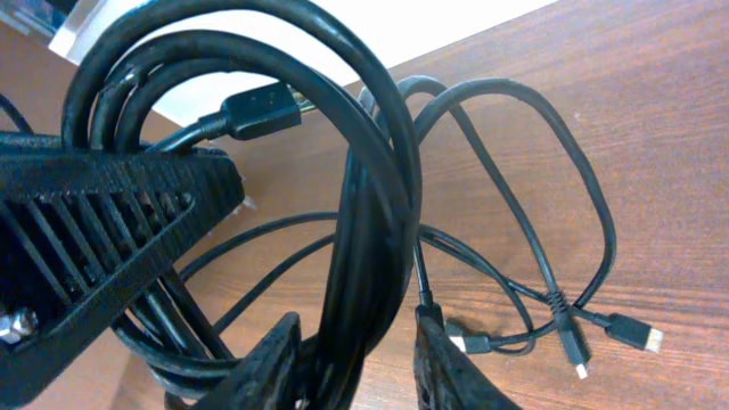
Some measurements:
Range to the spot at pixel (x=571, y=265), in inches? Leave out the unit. 14.0
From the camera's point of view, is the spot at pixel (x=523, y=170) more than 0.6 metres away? no
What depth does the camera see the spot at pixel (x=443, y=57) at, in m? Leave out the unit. 0.586
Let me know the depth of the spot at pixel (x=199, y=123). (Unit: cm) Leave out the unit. 10.5
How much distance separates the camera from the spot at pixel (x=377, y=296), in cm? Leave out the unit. 9.0
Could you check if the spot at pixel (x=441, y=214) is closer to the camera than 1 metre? yes
